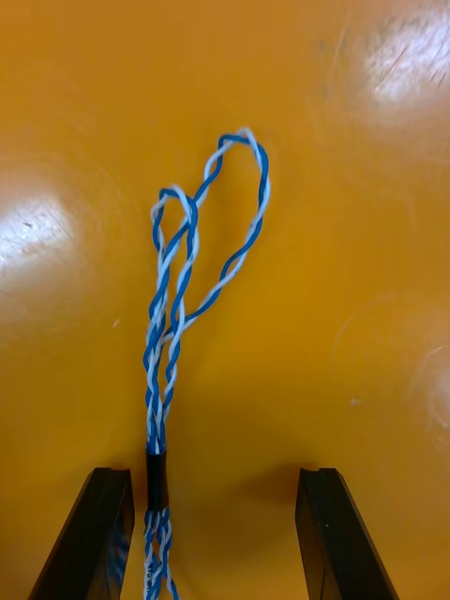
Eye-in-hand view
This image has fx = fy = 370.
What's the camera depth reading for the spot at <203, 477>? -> about 10.5 cm
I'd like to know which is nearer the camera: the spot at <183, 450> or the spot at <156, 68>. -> the spot at <156, 68>
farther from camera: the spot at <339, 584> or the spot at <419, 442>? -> the spot at <419, 442>
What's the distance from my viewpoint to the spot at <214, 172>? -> about 8.3 cm
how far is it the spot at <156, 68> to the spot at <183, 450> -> about 9.5 cm
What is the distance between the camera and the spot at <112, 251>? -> about 8.9 cm
